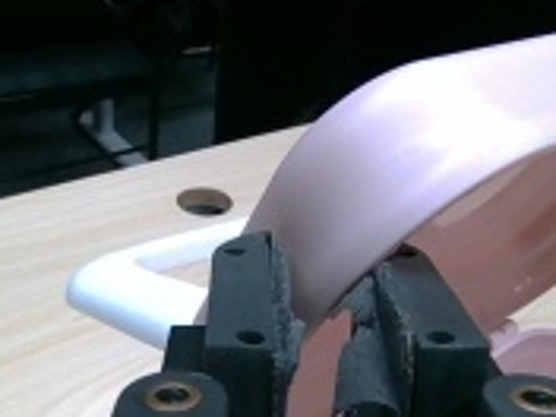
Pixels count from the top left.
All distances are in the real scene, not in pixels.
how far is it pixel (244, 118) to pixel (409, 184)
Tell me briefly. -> From pixel (244, 118) to pixel (409, 184) it is 1.67 meters.
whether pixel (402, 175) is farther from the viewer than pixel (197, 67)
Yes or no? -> No
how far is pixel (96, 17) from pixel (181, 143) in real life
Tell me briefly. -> The distance from pixel (181, 143) to pixel (96, 17) is 0.65 meters.
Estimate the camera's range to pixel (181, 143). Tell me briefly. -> Looking through the camera, pixel (181, 143) is about 2.08 meters away.
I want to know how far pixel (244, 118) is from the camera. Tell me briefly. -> The range from the camera to pixel (244, 118) is 1.75 meters.
